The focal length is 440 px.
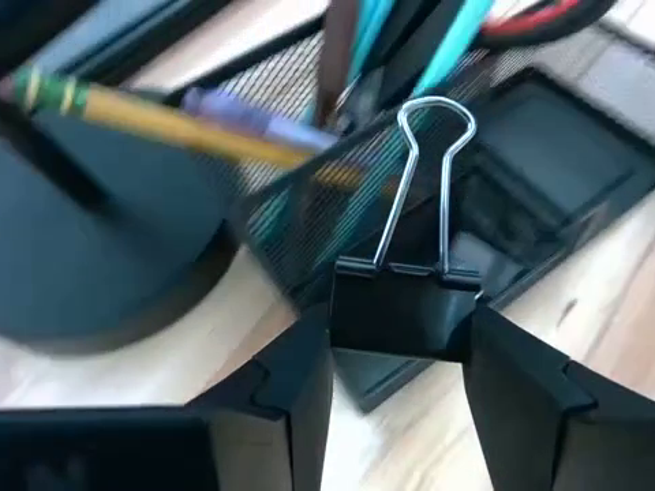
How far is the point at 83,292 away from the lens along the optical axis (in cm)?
20.6

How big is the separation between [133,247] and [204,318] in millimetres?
47

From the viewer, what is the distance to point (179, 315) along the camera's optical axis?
21.7cm

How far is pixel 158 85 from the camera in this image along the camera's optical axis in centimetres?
30.6

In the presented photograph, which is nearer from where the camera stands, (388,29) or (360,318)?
(360,318)

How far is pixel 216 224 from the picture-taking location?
8.47 inches

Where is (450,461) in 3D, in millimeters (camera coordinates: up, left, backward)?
(-86, -49, -171)

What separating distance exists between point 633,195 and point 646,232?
20mm

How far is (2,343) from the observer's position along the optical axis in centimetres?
22.6

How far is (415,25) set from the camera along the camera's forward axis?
0.137 m

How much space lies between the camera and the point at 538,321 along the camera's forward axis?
19.3 cm

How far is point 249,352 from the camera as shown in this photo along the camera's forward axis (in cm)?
20.6

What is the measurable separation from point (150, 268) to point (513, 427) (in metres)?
0.177

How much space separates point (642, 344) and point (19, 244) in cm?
29.0

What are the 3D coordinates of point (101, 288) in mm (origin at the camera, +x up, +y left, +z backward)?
(-19, 101, -206)

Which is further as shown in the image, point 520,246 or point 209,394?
point 520,246

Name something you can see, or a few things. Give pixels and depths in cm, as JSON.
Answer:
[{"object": "pencil", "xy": [127, 111], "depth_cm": 14.0}, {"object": "black binder clip", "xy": [399, 313], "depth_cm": 9.7}]

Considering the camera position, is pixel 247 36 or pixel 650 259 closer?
pixel 650 259
